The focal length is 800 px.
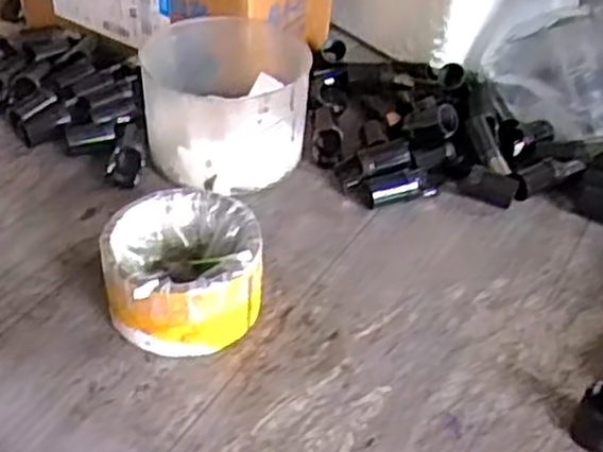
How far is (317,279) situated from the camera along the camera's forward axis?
1.585 ft

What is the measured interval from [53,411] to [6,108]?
27.8 cm

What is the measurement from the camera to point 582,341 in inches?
17.83

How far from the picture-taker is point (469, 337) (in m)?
0.453

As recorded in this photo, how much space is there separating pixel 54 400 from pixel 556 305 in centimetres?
28.8

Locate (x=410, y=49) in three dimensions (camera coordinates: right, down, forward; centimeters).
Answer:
(9.1, -14.8, 67.4)

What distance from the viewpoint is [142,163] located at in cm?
54.7

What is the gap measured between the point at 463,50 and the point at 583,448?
352 millimetres

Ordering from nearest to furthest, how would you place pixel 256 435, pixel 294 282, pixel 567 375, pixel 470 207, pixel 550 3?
pixel 256 435, pixel 567 375, pixel 294 282, pixel 470 207, pixel 550 3

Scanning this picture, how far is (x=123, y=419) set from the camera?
15.72 inches

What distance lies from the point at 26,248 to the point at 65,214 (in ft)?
0.120

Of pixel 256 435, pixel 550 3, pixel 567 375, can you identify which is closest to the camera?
pixel 256 435

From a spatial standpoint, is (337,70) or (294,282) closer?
(294,282)

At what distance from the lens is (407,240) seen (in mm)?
514

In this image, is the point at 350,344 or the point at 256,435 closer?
the point at 256,435

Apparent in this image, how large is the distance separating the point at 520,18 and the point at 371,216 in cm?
22.2

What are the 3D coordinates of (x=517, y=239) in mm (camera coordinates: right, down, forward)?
(140, 9, 524)

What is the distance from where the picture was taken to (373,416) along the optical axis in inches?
16.06

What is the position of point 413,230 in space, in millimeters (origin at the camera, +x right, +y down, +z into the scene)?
(72, 3, 521)

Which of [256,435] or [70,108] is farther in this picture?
[70,108]

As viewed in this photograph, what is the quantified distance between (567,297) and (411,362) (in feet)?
0.369

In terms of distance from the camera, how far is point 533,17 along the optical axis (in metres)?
0.615

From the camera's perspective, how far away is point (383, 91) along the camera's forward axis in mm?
620
